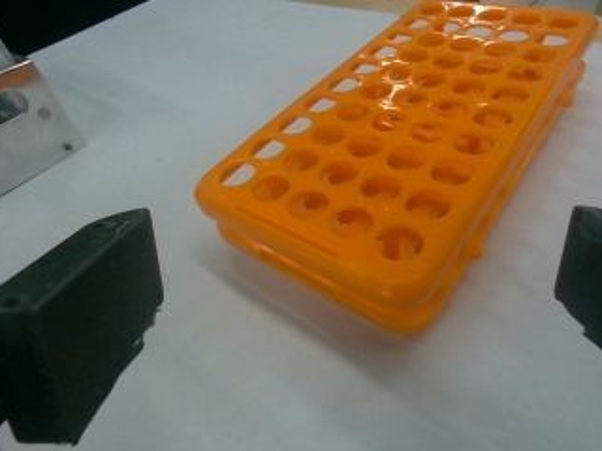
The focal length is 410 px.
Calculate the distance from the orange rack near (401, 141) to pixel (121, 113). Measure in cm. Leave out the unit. 28.9
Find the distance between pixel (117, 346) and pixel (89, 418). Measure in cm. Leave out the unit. 1.2
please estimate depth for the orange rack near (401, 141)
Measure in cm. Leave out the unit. 19.4
